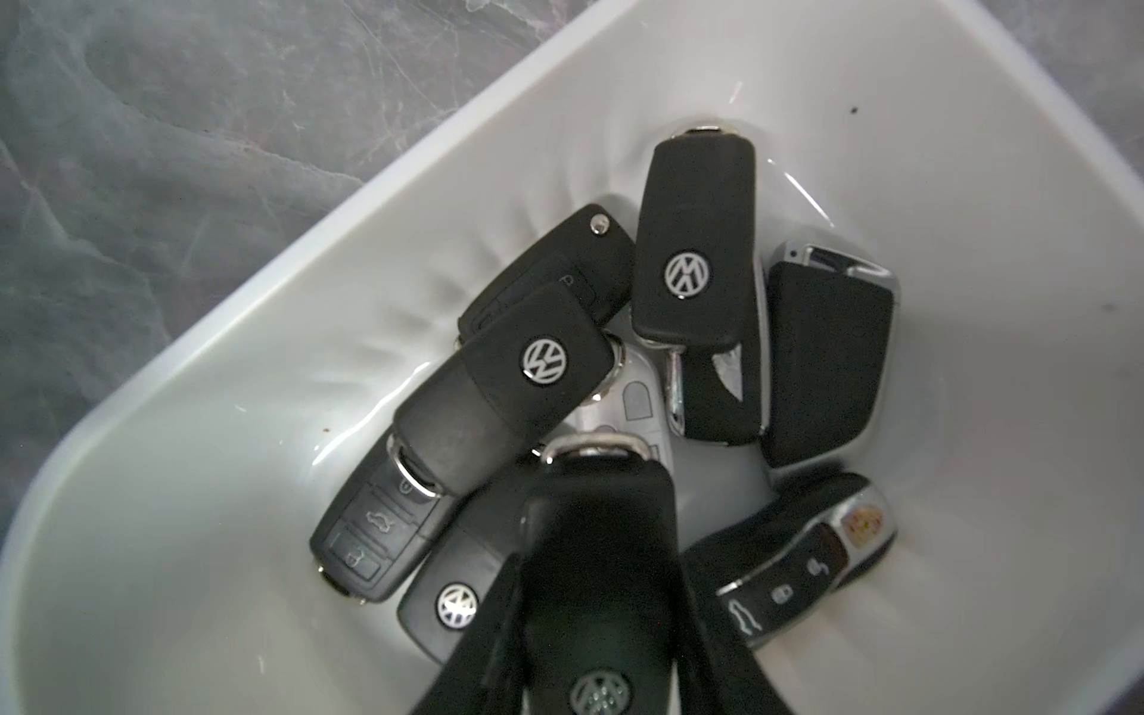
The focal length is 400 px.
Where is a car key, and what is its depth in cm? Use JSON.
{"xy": [832, 294], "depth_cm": 12.8}
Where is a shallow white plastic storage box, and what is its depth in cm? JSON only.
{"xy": [168, 606], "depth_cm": 10.1}
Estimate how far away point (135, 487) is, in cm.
9.1
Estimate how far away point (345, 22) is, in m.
0.160
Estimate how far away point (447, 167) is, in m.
0.091
